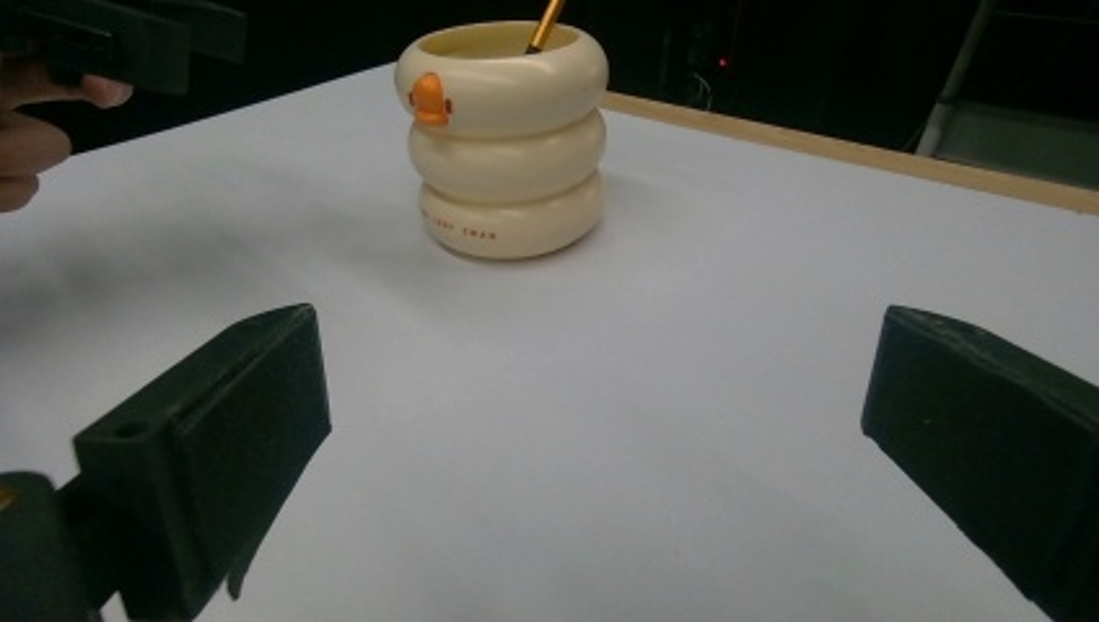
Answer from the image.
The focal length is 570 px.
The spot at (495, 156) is 6 centimetres above the table.
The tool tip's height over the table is 9 centimetres.
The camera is 16 centimetres above the table.
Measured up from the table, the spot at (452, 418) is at 0 centimetres.
